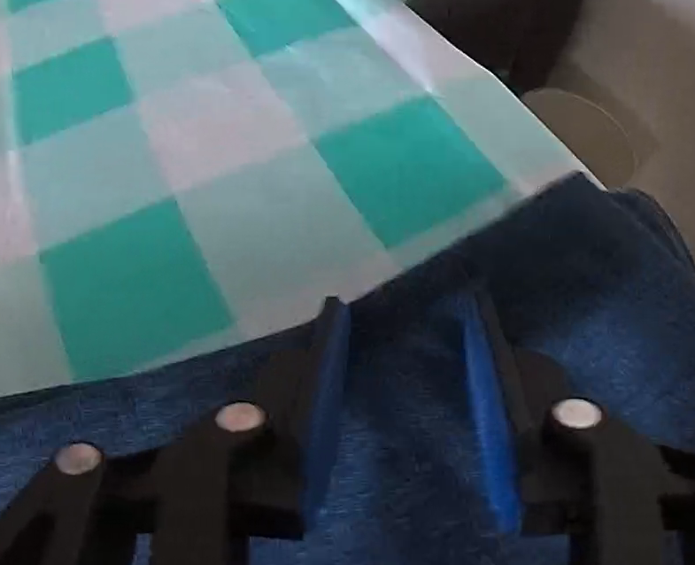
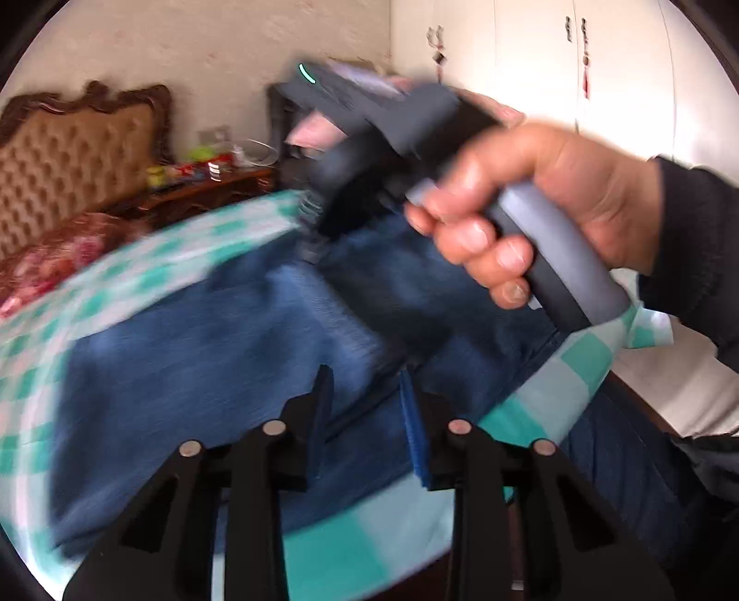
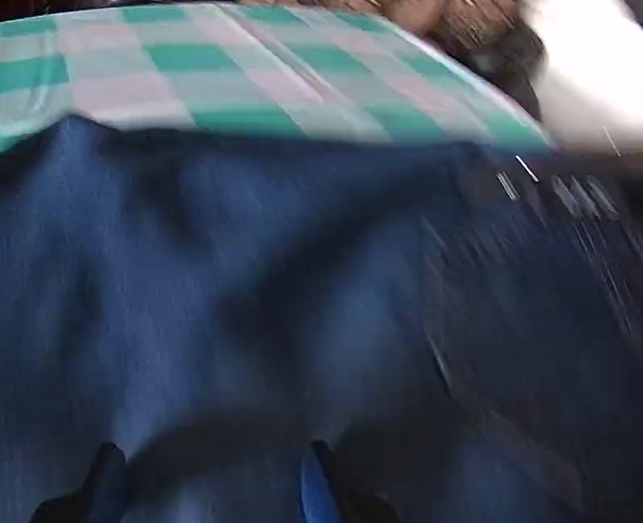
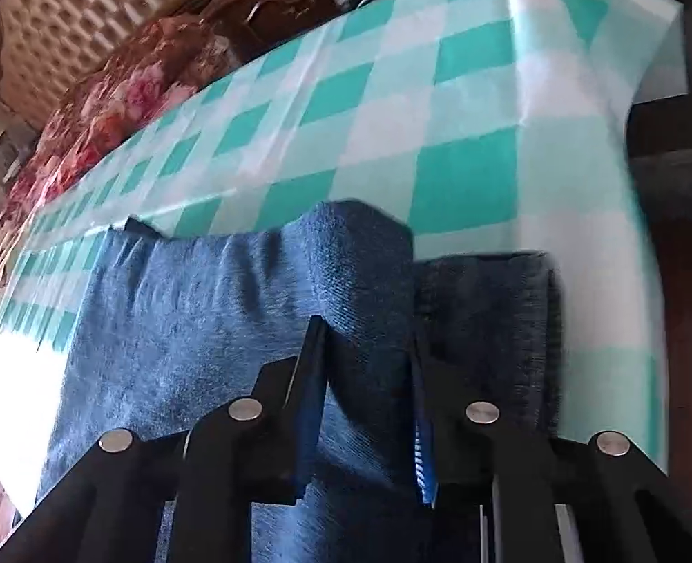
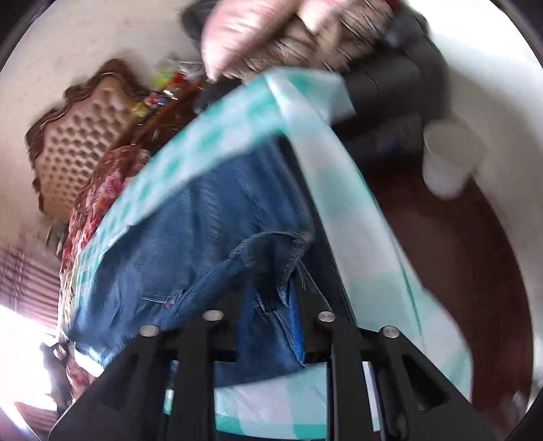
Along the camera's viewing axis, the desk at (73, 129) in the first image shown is 201 mm out.
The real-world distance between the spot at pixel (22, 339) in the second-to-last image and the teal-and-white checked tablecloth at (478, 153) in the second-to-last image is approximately 693 mm.
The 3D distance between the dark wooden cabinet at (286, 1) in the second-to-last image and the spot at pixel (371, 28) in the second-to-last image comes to 741 mm.
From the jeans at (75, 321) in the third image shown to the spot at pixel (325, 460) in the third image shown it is 84 mm.
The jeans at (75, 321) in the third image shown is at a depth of 134 mm.
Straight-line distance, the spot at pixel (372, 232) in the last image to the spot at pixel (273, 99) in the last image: 257 mm.
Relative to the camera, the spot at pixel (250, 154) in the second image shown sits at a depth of 1099 mm.
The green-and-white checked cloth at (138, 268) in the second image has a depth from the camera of 323 mm.
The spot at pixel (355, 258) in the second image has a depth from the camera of 265 mm.
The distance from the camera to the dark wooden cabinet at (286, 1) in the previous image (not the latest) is 881 mm.
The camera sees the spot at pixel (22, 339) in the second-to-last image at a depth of 535 mm.
